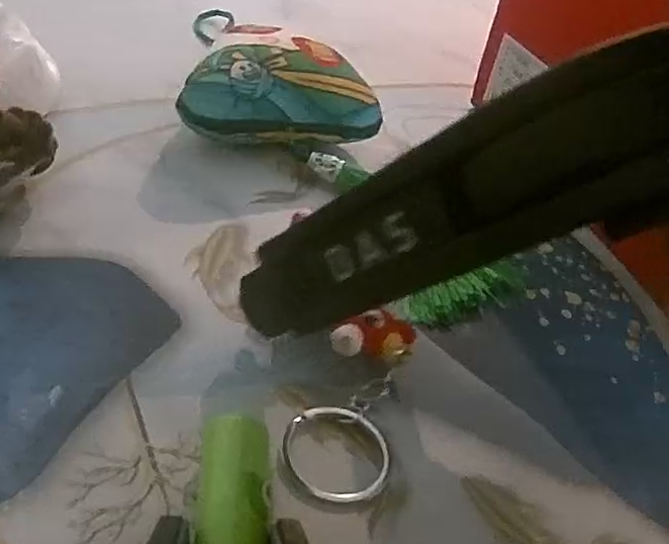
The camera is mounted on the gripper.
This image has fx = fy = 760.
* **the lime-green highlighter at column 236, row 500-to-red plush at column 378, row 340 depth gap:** 67 mm
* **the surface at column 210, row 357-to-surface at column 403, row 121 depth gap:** 136 mm
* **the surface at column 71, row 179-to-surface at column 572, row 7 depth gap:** 40 mm
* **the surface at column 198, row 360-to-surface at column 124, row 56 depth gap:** 135 mm
